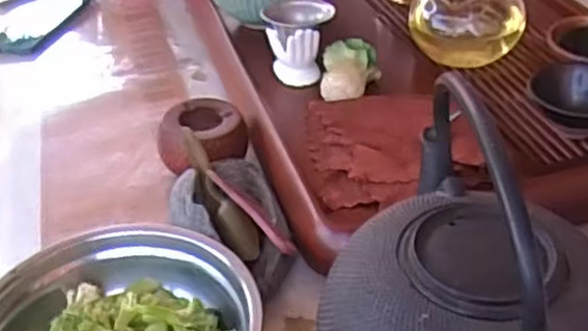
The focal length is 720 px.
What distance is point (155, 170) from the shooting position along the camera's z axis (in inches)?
26.77

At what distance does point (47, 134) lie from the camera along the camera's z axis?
0.740 meters

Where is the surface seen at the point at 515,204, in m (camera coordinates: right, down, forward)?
(0.092, 0.016, 0.304)

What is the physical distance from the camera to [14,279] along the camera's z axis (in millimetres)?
496

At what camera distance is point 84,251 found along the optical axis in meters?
0.494

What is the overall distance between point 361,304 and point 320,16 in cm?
37.0

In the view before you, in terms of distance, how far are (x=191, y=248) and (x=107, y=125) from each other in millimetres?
290

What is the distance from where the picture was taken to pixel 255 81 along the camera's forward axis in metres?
0.726

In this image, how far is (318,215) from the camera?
55.3cm

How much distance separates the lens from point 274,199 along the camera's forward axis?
597mm

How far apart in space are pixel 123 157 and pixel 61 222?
0.102 meters

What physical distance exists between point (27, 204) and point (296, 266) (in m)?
0.274

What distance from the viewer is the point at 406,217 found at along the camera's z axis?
1.418 feet

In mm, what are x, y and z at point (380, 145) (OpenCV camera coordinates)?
(70, -16, 594)

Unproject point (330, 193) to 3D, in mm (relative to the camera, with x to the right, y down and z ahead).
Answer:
(28, 22, 561)

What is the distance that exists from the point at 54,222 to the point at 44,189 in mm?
55

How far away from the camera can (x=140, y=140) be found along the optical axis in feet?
2.361

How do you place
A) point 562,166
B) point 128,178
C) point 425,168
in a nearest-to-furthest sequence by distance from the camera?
point 425,168 → point 562,166 → point 128,178

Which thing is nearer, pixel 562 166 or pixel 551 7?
pixel 562 166

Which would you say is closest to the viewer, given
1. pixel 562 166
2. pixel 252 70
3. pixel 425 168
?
pixel 425 168

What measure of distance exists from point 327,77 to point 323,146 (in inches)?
3.44

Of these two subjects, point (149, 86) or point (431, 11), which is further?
point (149, 86)

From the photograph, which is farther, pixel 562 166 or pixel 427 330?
pixel 562 166
